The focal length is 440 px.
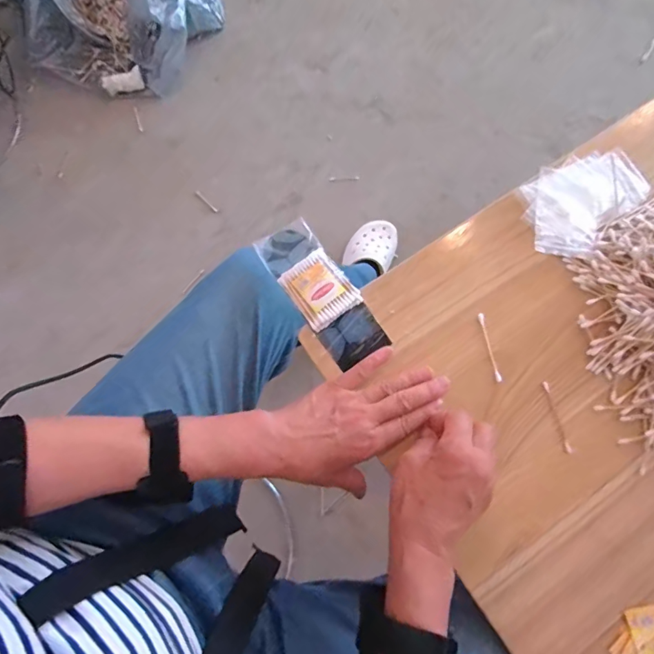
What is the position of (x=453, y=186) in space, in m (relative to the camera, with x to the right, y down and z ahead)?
(0.300, -0.332, 1.044)

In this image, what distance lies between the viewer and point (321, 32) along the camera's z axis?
1147 mm

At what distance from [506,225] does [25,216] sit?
107.4 centimetres

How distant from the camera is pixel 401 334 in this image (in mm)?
456

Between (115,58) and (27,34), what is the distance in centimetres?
18.9

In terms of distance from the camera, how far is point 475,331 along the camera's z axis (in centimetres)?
46.2

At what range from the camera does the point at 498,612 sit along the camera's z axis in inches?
15.58

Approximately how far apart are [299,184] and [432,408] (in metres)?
0.791

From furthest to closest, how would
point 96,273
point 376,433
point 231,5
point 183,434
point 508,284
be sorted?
point 231,5 → point 96,273 → point 508,284 → point 376,433 → point 183,434

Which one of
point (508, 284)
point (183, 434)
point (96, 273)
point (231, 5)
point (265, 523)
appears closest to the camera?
point (183, 434)

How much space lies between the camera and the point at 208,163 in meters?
1.080

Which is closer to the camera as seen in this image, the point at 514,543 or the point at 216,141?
the point at 514,543

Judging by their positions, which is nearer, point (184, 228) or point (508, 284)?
point (508, 284)

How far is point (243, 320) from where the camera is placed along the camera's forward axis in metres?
0.482

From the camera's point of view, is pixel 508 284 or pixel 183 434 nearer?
pixel 183 434

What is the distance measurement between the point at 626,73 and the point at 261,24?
952 mm

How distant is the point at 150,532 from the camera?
0.368 metres

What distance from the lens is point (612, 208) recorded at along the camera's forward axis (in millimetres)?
486

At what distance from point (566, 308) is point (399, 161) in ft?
2.342

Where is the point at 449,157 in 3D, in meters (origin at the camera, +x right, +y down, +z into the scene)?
(0.292, -0.403, 1.049)

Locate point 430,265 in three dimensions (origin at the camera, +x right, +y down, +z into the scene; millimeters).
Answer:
(111, -66, 474)

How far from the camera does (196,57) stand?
43.40 inches

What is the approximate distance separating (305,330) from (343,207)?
0.669 meters
